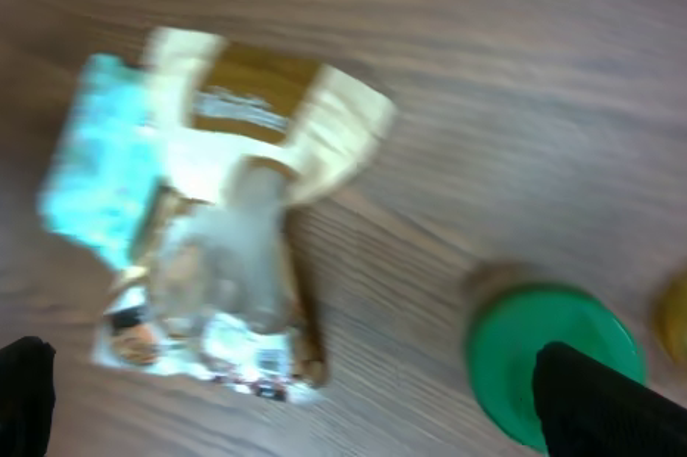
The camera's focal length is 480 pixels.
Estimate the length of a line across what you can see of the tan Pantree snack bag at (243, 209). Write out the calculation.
Physical size ≈ 19.7 cm
Edge pixels: (209, 379), (275, 53)
Apparent size = √((275 - 209)² + (379 - 53)²) = 333 px
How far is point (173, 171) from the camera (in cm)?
29.3
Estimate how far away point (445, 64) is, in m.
0.28
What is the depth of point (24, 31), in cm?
36.8
